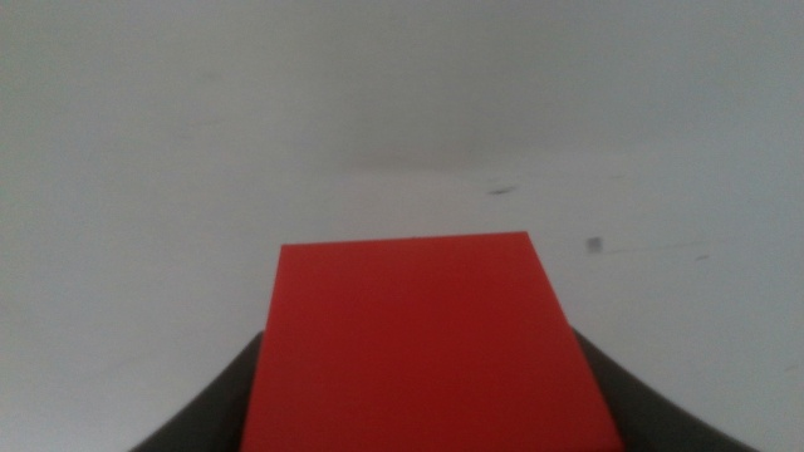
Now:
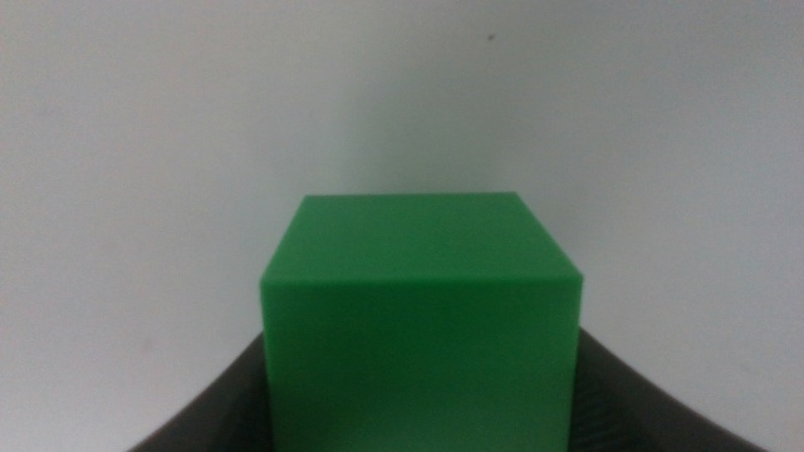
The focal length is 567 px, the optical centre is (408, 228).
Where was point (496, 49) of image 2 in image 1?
out of view
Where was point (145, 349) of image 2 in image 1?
out of view
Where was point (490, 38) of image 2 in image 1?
out of view
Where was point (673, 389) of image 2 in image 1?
[120, 125]
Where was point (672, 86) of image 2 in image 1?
out of view
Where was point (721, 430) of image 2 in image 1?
on the gripper
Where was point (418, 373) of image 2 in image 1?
out of view
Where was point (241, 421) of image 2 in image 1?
on the gripper
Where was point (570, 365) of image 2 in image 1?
on the gripper
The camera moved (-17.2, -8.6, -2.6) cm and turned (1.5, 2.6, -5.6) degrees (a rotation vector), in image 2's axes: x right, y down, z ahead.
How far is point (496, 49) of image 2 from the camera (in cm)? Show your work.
Match in image 1: out of view, so can't triangulate
Estimated depth ≈ 15.4 cm
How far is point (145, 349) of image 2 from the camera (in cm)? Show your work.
Match in image 1: out of view, so can't triangulate
Estimated depth ≈ 17.8 cm
